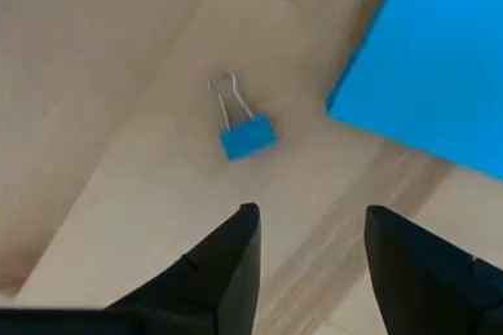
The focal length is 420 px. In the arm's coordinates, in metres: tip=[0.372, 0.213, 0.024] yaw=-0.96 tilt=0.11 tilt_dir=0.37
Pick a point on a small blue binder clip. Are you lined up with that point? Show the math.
Small blue binder clip: pixel (243, 136)
Going straight down, the gripper lands at: (302, 187)
Gap right in the image ≈ -0.018 m
Gap up in the image ≈ 0.018 m
Image right, in the arm's axes = (cos(yaw), sin(yaw)) = (cos(-0.96), sin(-0.96)) = (0.574, -0.819)
Image up, in the arm's axes = (-sin(yaw), cos(yaw)) = (0.819, 0.574)
Move = gap right · image right + gap up · image up = -0.018 · (0.574, -0.819) + 0.018 · (0.819, 0.574) = (0.004, 0.025) m
Goal = tip + move = (0.372, 0.213) + (0.004, 0.025) = (0.376, 0.238) m
Length of the move = √(0.004² + 0.025²) = 0.025 m
Lined up (within 0.02 m)? 0.025 ≥ 0.02, so no
